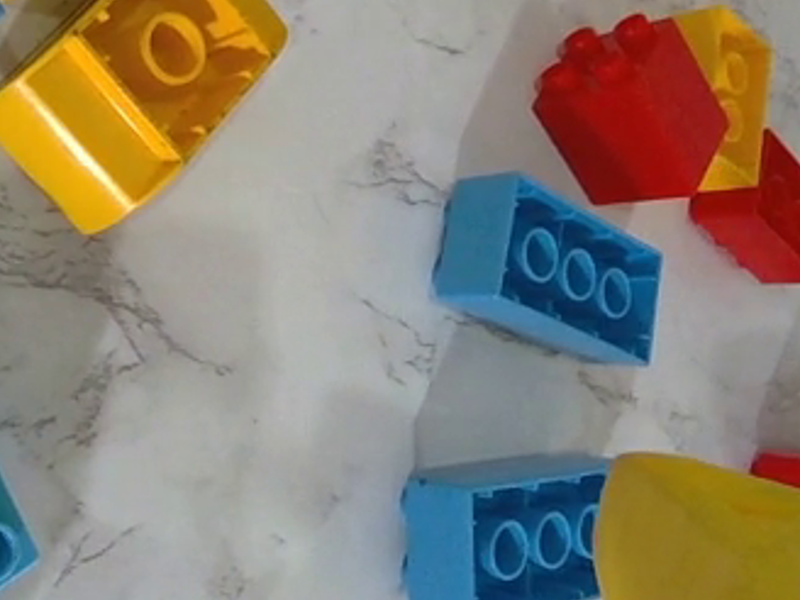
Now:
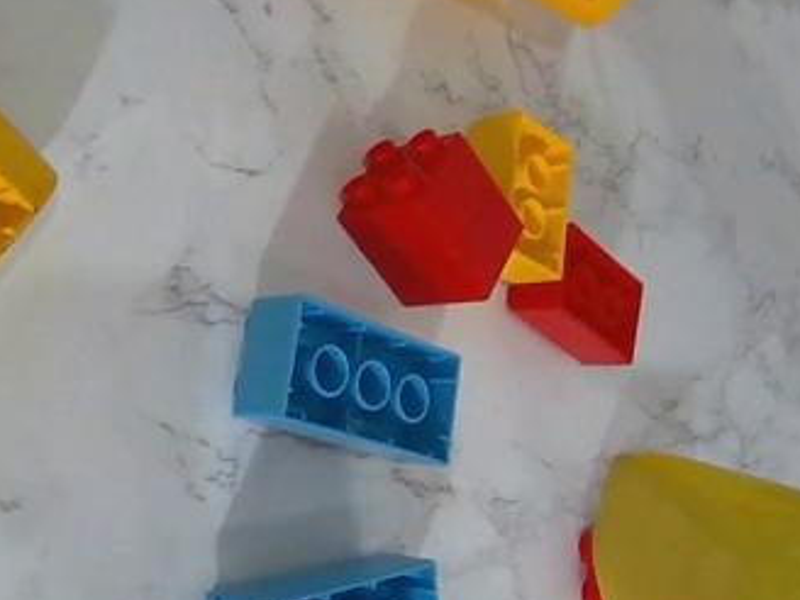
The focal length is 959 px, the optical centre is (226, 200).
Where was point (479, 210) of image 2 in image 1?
[688, 102]
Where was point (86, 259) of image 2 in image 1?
[297, 124]
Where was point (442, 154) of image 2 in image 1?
[653, 40]
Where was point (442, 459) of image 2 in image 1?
[643, 358]
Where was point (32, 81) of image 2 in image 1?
out of view
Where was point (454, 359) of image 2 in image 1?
[656, 257]
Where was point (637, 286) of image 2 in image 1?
out of view
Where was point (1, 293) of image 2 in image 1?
[217, 151]
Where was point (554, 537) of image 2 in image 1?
[728, 459]
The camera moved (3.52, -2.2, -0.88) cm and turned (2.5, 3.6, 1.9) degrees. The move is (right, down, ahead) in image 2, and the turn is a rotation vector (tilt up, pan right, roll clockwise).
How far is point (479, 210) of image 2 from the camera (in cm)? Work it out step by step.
In image 1: (688, 102)
Lens distortion: small
With the camera's turn undone = (688, 102) rotated by (-2.5, -3.6, -1.9) degrees = (612, 132)
Shift in x = 612 - 479 = 133 px
Pixels from centre = 612 - 226 = 386 px
Depth = (focal length * move right - pixels from centre * move ahead) / shift = (959 * 3.52 - 386 * (-0.88)) / 133 = (3375.68 - (-339.68)) / 133 = 3715.36 / 133 = 27.9 cm
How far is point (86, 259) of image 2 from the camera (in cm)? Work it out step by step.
In image 1: (297, 124)
Lens distortion: small
With the camera's turn undone = (297, 124) rotated by (-2.5, -3.6, -1.9) degrees = (235, 165)
Shift in x = 235 - 86 = 149 px
Pixels from centre = 235 - 226 = 9 px
Depth = (focal length * move right - pixels from centre * move ahead) / shift = (959 * 3.52 - 9 * (-0.88)) / 149 = (3375.68 - (-7.92)) / 149 = 3383.6 / 149 = 22.7 cm
